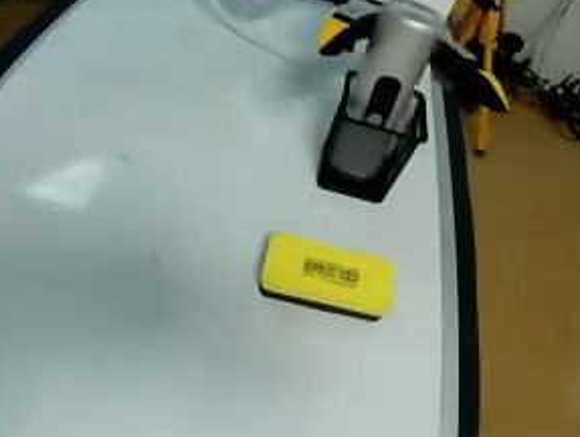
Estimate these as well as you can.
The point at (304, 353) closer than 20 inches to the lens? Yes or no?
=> yes
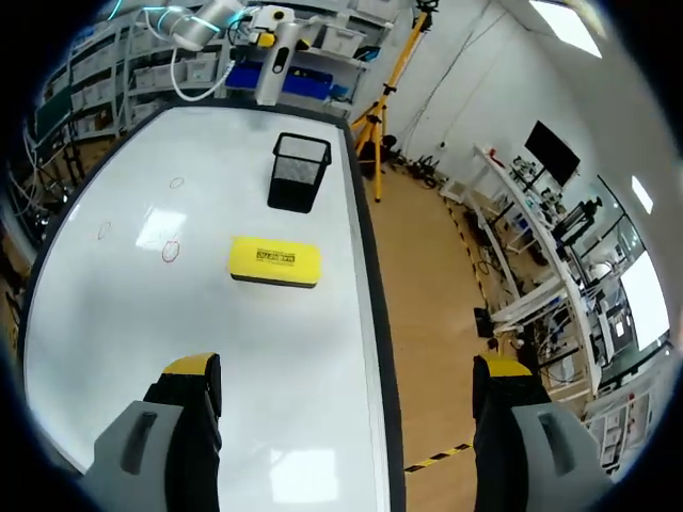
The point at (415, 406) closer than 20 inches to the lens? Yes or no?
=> no
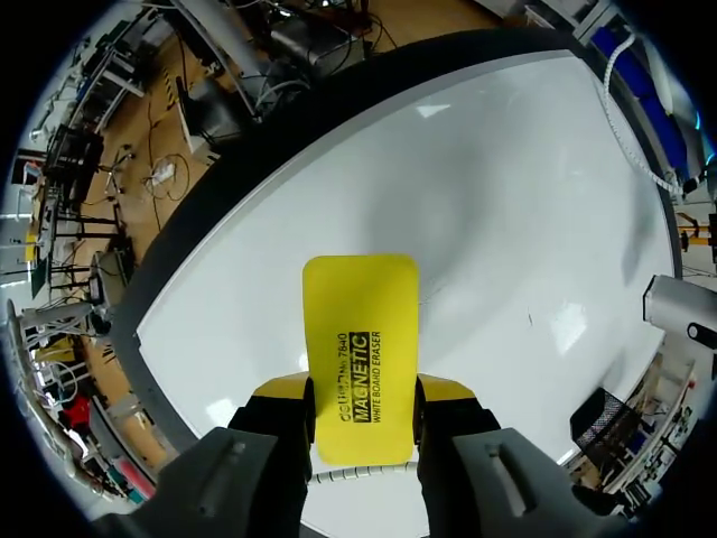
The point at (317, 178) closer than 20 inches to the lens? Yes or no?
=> yes
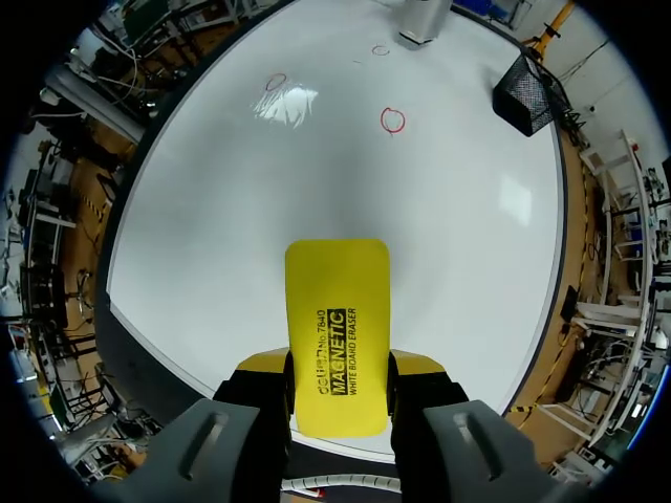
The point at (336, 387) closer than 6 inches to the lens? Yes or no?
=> yes
